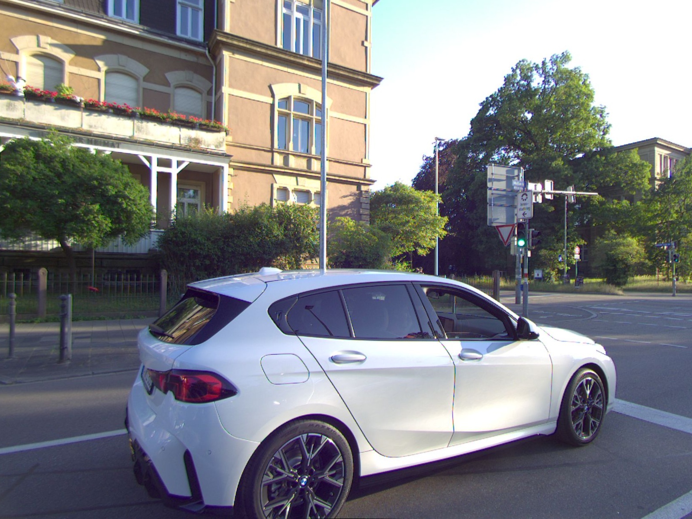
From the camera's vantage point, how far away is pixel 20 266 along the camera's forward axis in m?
15.5

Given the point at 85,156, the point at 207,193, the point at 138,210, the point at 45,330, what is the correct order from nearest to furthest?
the point at 45,330 → the point at 138,210 → the point at 85,156 → the point at 207,193

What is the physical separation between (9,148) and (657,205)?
49.1m

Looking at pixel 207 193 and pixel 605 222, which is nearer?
pixel 207 193

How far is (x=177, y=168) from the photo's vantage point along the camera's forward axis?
18.4 meters

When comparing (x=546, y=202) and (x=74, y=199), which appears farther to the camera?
(x=546, y=202)

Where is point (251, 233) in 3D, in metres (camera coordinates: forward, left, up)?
(14.51, 3.19, 0.85)

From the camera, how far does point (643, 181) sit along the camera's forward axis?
44.3m

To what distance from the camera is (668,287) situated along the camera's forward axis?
29.6m

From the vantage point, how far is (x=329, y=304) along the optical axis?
269 cm

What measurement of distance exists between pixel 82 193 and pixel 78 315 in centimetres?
313

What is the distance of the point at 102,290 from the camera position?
48.0ft

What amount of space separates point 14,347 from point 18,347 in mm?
63

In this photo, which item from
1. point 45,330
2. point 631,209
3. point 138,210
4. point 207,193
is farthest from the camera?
point 631,209

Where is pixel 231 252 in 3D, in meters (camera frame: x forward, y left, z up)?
(14.55, 3.91, 0.23)

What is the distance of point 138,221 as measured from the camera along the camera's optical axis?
475 inches

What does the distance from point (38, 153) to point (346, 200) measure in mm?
12440

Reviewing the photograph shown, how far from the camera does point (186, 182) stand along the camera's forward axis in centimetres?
1875

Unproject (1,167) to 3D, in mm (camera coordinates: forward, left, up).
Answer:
(11167, 8904, 2277)

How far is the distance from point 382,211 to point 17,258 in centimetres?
1498

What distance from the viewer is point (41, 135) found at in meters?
14.5

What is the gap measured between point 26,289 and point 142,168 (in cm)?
633

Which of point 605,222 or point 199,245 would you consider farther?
point 605,222
